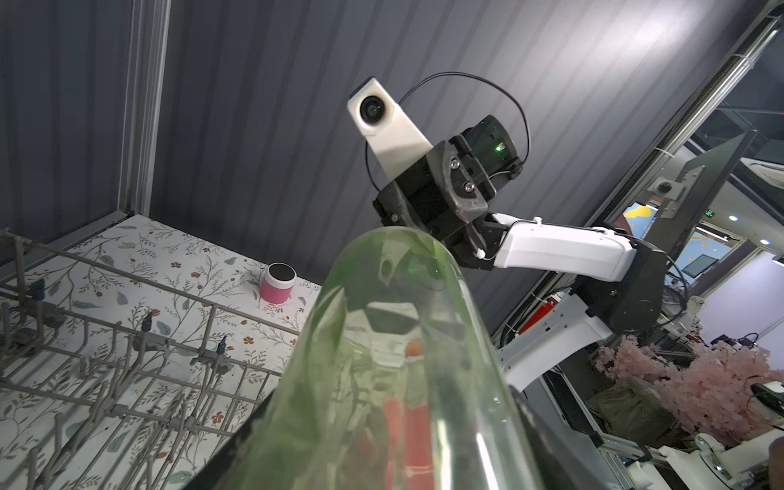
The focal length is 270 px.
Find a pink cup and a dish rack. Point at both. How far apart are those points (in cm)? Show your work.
Pink cup: pixel (279, 279), depth ≈ 56.0 cm
Dish rack: pixel (143, 400), depth ≈ 35.4 cm
Difference in the image plane ≈ 15.2 cm
Depth difference = 56.0 - 35.4 = 20.6 cm
Straight-line distance = sqrt(difference in the image plane^2 + depth difference^2) = sqrt(15.2^2 + 20.6^2) = 25.6 cm
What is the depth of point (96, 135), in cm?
48.1
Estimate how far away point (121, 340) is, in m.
0.39
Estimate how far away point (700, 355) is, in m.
1.93
